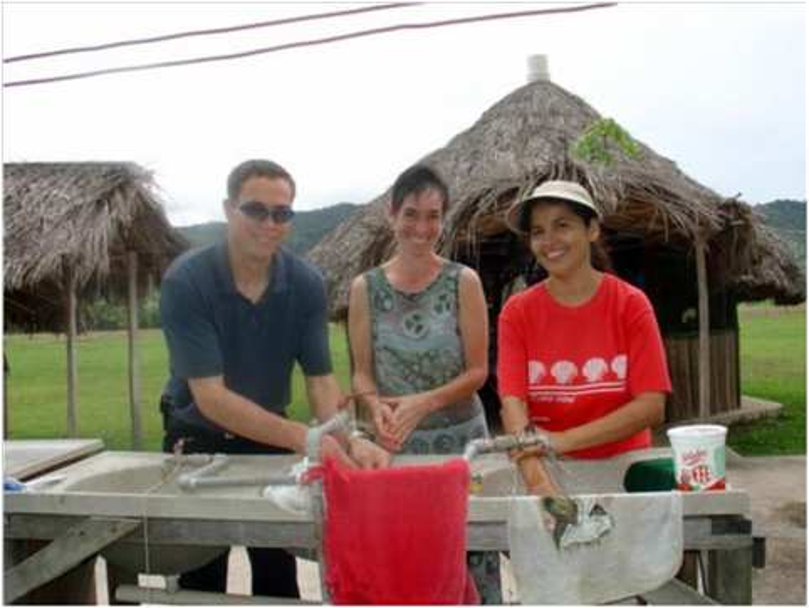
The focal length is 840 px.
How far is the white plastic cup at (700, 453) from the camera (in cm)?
160.7
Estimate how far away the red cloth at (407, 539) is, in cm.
139.3
